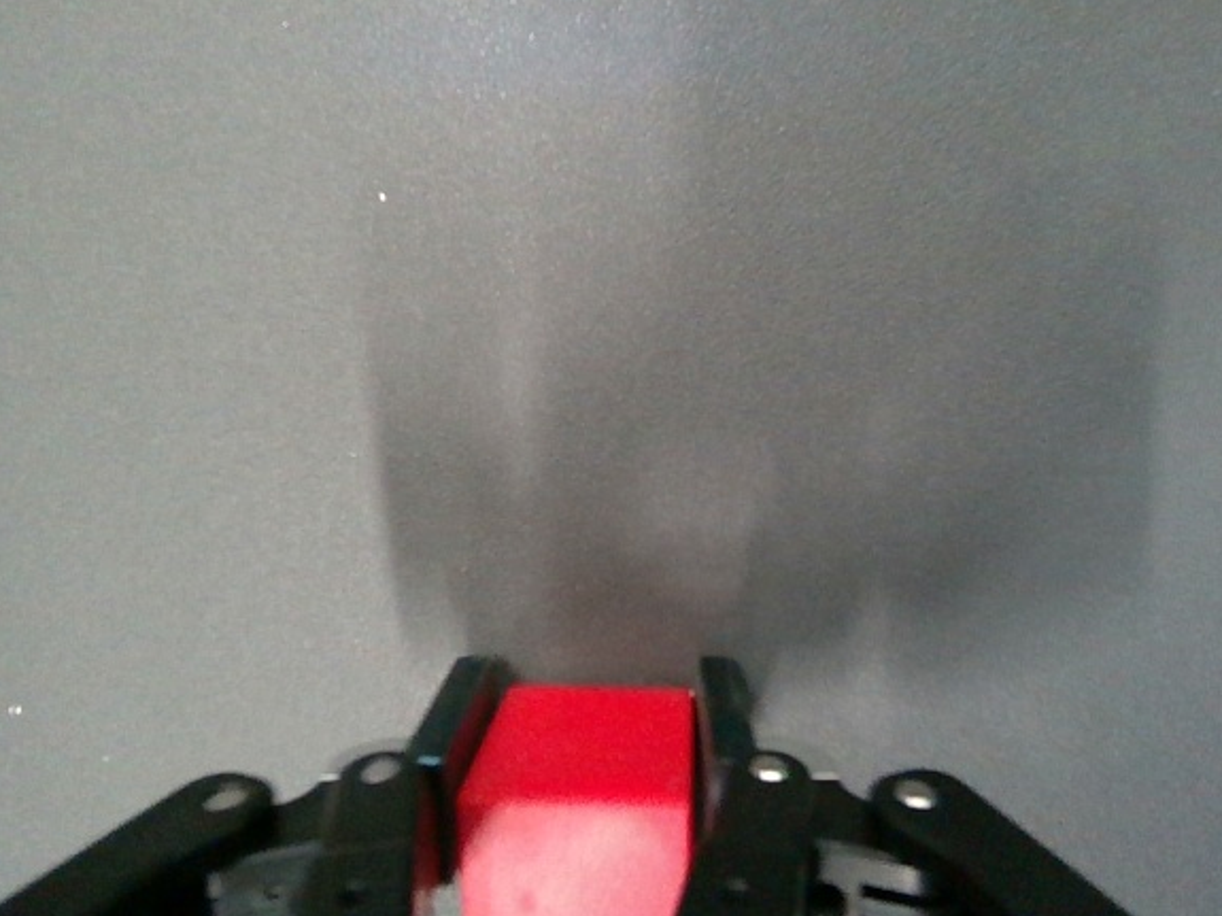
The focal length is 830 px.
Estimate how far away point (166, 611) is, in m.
0.165
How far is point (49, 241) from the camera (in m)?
0.157
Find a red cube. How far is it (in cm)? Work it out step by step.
Location: (581, 798)
Endpoints: (455, 808), (696, 808)
Size in the image = 696 - 455 = 241 px
Physical size ≈ 3.5 cm
Distance = focal length × physical size / size in the image = 830 × 3.5 / 241 = 12.1 cm
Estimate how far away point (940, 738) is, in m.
0.155
